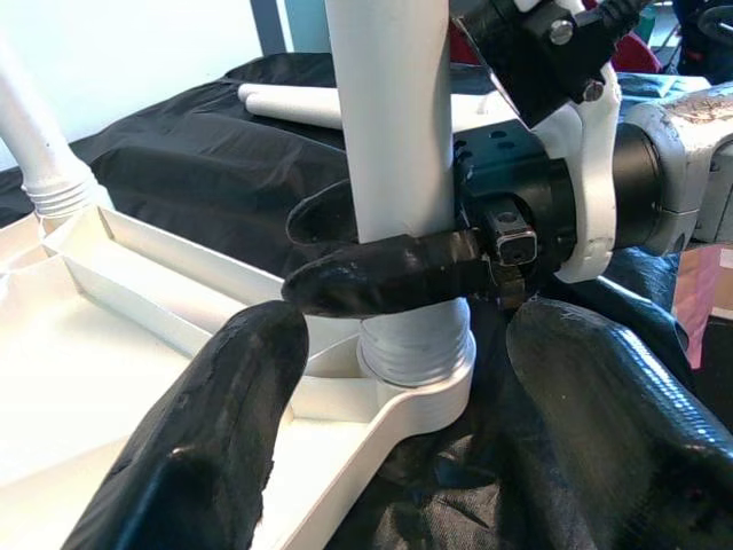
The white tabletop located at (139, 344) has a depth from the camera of 255 millimeters.
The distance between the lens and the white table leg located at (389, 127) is 140 millimeters.
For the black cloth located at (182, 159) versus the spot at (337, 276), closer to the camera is the spot at (337, 276).
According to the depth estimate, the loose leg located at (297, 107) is 498 millimeters from the camera.
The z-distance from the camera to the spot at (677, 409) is 60 millimeters.
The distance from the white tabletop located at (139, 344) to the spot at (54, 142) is 160 millimeters.
